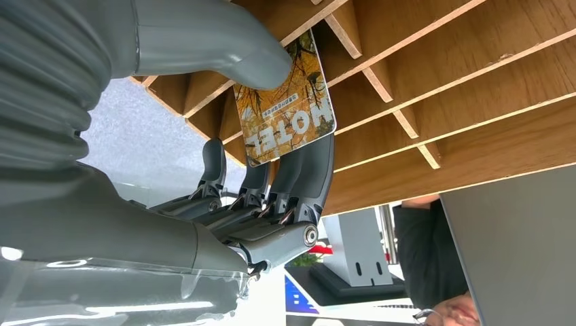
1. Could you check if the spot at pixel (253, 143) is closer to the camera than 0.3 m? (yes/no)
yes
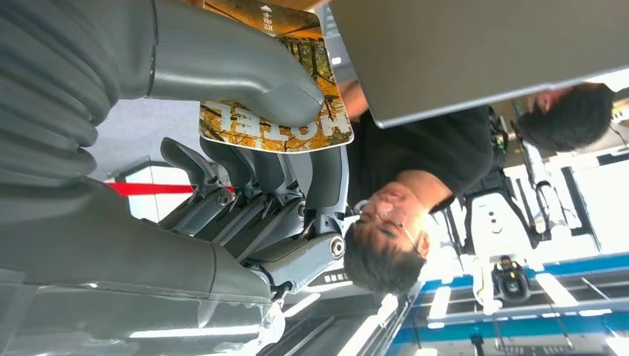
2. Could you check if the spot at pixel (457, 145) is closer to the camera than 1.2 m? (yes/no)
yes
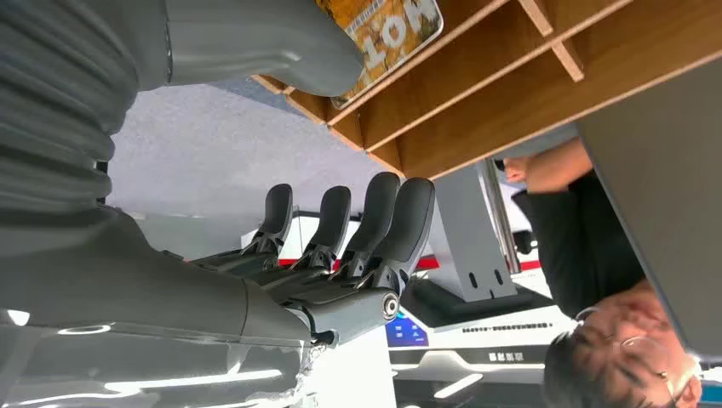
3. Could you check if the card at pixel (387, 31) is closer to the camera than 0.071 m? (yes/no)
no
